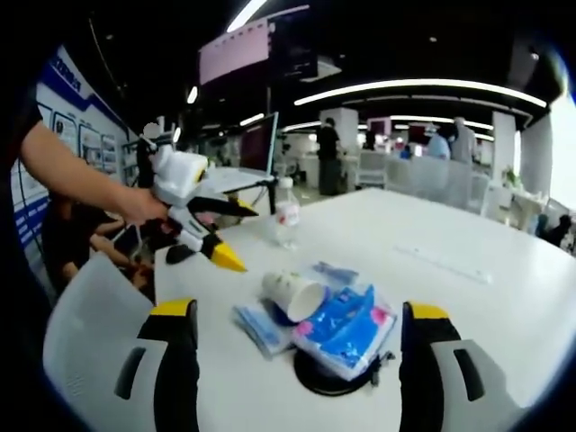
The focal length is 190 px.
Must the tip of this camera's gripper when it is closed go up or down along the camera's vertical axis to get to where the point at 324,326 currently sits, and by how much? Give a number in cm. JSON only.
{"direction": "down", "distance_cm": 9.1}

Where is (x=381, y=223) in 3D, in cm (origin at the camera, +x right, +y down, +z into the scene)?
(29.5, 1.6, 61.8)

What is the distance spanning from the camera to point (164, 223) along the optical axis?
0.787 feet

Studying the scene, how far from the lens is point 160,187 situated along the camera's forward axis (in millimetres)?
207

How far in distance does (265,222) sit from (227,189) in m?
0.18

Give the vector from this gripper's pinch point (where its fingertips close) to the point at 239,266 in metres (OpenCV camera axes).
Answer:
(-0.083, 0.006, 0.104)

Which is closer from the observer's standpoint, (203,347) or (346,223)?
(203,347)

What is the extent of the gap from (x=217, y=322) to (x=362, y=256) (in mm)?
353

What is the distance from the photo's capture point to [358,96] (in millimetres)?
4509

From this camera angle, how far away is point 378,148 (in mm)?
3104

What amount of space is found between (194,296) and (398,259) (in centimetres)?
46.6

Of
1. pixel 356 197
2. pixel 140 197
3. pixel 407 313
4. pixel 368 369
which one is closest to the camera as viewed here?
pixel 407 313

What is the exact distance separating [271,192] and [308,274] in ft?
1.85

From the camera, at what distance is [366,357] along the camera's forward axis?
17.4 centimetres

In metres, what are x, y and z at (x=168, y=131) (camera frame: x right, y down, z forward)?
(-2.981, -2.045, 3.381)

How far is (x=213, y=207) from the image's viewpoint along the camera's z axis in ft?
0.97

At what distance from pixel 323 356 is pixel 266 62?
0.82m

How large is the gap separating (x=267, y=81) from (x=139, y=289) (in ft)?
3.20

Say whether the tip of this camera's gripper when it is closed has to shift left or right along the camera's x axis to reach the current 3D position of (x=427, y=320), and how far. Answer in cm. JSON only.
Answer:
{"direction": "right", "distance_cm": 5.4}

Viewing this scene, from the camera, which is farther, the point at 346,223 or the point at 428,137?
the point at 428,137

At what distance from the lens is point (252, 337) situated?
0.24 metres

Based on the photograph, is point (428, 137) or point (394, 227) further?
point (428, 137)

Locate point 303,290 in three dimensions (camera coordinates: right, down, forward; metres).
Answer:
(0.010, 0.097, 0.249)

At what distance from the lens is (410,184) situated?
1.11 meters

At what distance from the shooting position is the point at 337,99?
4.78 meters

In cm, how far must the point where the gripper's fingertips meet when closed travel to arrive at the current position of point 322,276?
25.0

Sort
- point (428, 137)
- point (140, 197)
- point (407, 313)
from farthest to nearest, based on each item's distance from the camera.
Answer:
point (428, 137) > point (140, 197) > point (407, 313)
